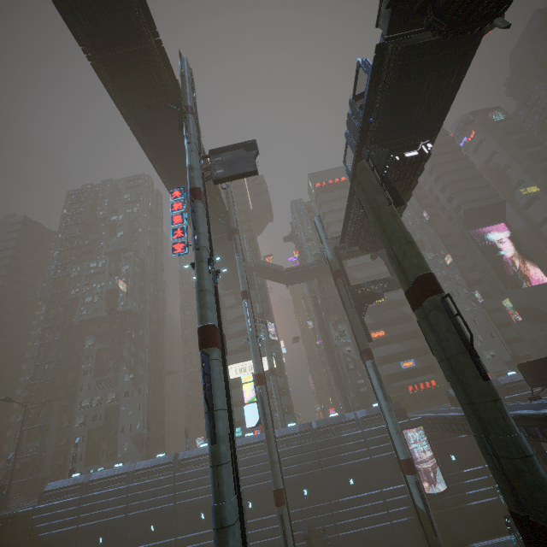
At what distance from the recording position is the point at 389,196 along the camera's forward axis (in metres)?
15.1

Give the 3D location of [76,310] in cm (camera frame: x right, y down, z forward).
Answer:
(-4412, 833, 6125)

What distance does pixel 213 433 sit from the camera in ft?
34.0

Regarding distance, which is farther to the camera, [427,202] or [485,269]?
[427,202]

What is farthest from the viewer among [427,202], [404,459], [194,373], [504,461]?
[194,373]

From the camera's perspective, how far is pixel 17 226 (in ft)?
255

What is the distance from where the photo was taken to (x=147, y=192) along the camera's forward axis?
78.6 m

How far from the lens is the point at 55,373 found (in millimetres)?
54250

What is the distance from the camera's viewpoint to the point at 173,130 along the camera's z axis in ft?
87.4

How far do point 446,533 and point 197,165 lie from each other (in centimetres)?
4338

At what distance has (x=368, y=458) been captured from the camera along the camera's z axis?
3262 cm

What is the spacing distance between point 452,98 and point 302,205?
165 feet

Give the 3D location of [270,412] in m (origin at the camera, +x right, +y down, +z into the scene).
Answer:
(-0.28, 12.93, 25.45)

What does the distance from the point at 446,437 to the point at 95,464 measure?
2260 inches

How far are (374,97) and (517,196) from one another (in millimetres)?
84983

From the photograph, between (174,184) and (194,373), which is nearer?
(174,184)

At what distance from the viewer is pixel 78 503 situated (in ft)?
110

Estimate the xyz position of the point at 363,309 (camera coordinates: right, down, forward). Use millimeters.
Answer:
(9679, 3899, 29359)

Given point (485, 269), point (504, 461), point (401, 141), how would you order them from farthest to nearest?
point (485, 269)
point (401, 141)
point (504, 461)

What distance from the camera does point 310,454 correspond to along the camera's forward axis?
1316 inches

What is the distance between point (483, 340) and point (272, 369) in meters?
38.8

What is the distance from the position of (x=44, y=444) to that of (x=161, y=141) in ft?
187

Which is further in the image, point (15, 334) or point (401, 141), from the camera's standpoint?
point (15, 334)
